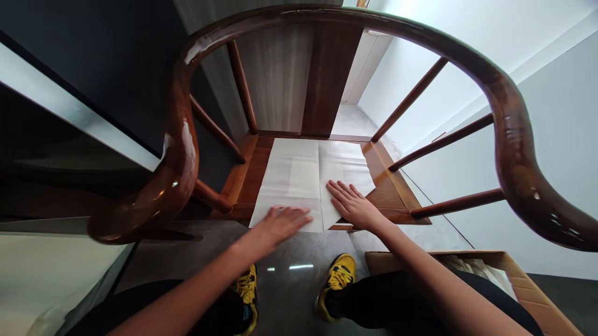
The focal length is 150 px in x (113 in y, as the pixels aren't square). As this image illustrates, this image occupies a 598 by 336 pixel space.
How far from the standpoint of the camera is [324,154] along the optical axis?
54.2 centimetres

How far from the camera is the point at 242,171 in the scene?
18.46 inches

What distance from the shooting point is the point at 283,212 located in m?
0.335

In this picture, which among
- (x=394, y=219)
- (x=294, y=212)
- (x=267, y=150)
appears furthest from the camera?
(x=267, y=150)

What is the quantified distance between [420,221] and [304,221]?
329mm

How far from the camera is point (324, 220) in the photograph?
1.212 ft

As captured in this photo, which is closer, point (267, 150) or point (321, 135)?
point (267, 150)

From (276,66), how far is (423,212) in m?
0.695

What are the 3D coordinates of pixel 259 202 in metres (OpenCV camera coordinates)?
(-0.093, 0.118, 0.391)

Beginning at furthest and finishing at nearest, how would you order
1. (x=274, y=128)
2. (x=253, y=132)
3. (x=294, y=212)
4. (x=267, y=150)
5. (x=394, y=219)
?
(x=274, y=128)
(x=253, y=132)
(x=267, y=150)
(x=394, y=219)
(x=294, y=212)

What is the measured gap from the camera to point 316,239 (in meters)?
0.771

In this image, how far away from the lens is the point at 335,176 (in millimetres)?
473

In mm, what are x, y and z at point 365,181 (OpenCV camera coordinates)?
(224, 56, 469)

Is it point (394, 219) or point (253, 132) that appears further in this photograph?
point (253, 132)

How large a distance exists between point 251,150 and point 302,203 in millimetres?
309

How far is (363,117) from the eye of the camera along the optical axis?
1825 millimetres

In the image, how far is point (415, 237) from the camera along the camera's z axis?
854mm

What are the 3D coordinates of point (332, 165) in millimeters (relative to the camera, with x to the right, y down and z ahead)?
(131, -13, 507)

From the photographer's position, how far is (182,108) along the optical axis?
0.216m

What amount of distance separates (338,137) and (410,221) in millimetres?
552

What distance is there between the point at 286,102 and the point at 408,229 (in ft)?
3.789

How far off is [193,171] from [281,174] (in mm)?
284

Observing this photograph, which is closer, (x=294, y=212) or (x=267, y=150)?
(x=294, y=212)
